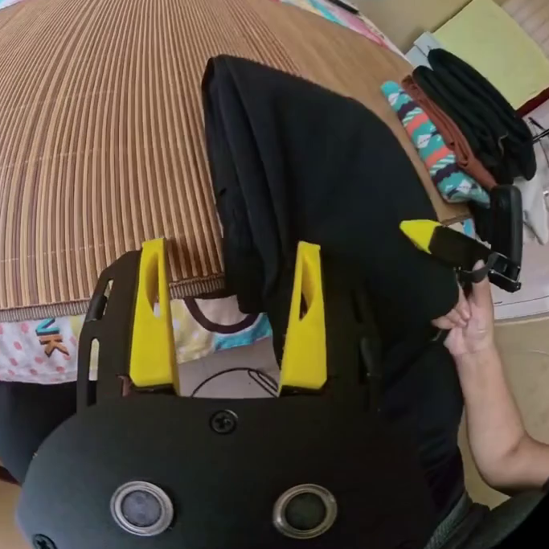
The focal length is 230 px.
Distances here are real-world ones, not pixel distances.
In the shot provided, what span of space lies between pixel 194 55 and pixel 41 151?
0.254 meters

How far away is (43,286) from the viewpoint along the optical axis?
0.398ft

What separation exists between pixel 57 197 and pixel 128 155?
0.080 m

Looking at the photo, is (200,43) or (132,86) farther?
(200,43)

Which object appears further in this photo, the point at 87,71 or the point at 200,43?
the point at 200,43

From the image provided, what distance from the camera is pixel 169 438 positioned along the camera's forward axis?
0.143 feet

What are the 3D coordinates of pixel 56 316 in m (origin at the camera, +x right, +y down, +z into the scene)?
(-0.170, 0.041, 0.126)

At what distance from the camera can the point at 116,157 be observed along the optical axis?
0.162 metres

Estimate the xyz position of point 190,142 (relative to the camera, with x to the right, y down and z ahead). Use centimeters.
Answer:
(-8.3, -13.5, 19.7)

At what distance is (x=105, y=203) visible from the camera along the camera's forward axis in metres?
0.154

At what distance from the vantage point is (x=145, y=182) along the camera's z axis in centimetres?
17.2

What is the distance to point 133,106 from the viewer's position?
0.567 ft

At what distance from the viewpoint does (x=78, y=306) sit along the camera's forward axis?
0.445 feet

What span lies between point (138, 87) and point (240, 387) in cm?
94.5

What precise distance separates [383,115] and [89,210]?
58.8 centimetres

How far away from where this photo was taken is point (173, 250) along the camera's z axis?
0.177m

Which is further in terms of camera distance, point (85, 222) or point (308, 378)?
point (85, 222)

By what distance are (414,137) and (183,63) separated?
536mm

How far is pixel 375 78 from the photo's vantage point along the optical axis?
468mm

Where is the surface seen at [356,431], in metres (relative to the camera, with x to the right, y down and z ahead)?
(0.023, 0.042, 0.053)

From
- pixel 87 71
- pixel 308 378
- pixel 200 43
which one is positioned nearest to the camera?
pixel 308 378

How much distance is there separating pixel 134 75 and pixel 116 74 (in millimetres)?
26

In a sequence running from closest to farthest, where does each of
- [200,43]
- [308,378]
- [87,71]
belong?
[308,378]
[87,71]
[200,43]
